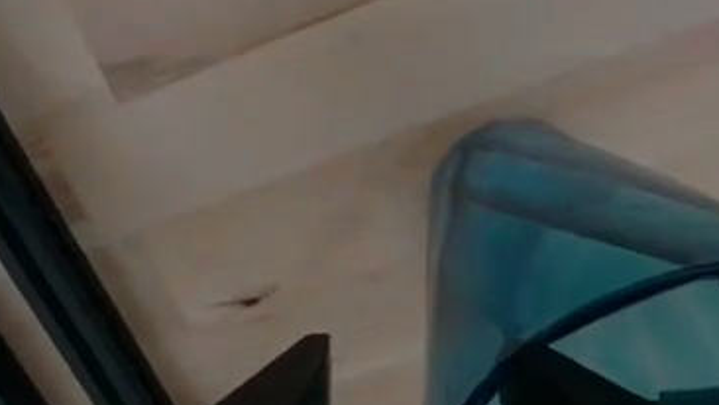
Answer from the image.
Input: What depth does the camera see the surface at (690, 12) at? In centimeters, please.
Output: 23.3 cm
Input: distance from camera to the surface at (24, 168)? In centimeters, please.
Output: 25.0 cm
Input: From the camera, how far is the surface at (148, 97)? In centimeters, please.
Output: 24.4 cm
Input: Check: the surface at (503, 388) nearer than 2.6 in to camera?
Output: Nope
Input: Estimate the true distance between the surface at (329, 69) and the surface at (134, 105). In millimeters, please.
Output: 75 mm
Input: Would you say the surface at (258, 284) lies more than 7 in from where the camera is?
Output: Yep
